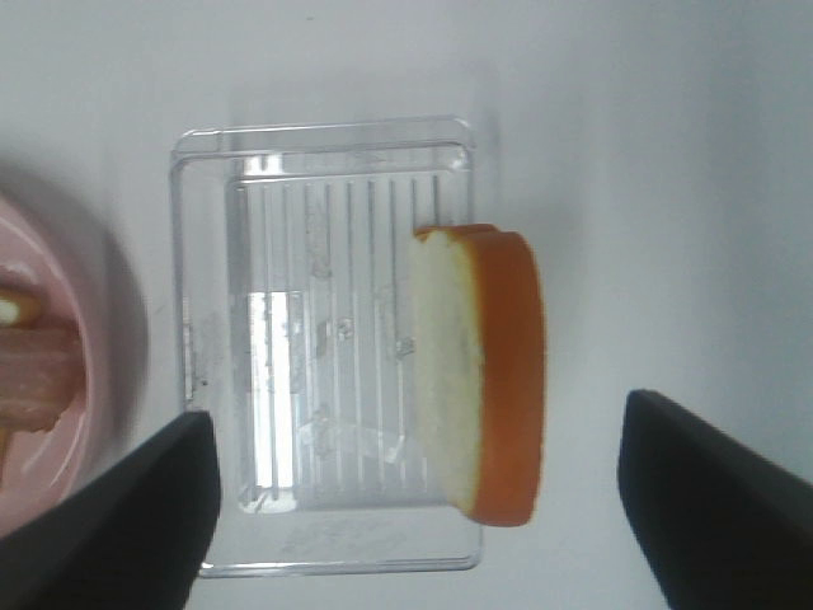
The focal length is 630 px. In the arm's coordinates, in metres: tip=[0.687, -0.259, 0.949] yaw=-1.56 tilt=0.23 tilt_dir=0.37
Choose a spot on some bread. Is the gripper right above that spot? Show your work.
Bread: pixel (475, 282)
Spot straight below the gripper: (427, 309)
Gap right in the picture ≈ 0.016 m
Gap up in the picture ≈ 0.020 m
Picture right, in the arm's axes = (cos(yaw), sin(yaw)) = (cos(-1.56), sin(-1.56)) = (0.011, -1.000)
Picture up, in the arm's axes = (-sin(yaw), cos(yaw)) = (1.000, 0.011)
Move = gap right × picture right + gap up × picture up = 0.016 × (0.011, -1.000) + 0.020 × (1.000, 0.011) = (0.020, -0.016) m
Target = tip + move = (0.687, -0.259) + (0.020, -0.016) = (0.707, -0.275) m
Distance to move = √(0.020² + (-0.016)²) = 0.026 m
Lined up (within 0.02 m)? 0.026 ≥ 0.02, so no
